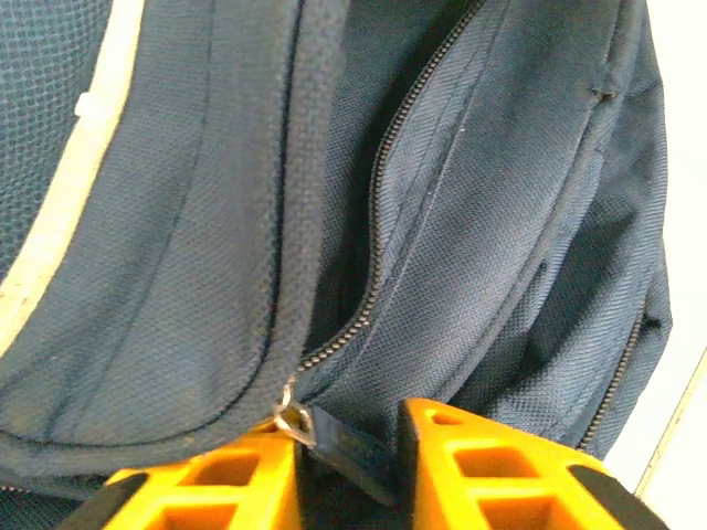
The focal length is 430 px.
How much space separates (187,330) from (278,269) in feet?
0.060

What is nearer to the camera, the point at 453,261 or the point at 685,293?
the point at 453,261

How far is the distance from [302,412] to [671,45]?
0.360m

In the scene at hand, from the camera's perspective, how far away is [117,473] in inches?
2.46

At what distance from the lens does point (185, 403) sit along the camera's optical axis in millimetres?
63

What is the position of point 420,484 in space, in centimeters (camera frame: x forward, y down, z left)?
(7.0, 3.5, -1.1)

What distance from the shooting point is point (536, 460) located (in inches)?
2.54

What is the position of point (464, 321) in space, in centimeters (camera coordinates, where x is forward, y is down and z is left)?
(9.8, 1.3, -2.6)

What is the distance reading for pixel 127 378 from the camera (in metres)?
0.066

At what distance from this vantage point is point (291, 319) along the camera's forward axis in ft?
0.204

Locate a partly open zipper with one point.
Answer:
(381,210)

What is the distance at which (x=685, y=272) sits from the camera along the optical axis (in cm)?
23.8

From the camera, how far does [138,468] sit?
0.214 feet

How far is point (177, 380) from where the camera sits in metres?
0.065

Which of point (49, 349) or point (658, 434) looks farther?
point (658, 434)

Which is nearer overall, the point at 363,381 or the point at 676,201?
the point at 363,381

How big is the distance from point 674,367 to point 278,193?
0.810 ft

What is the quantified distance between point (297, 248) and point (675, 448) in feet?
0.790
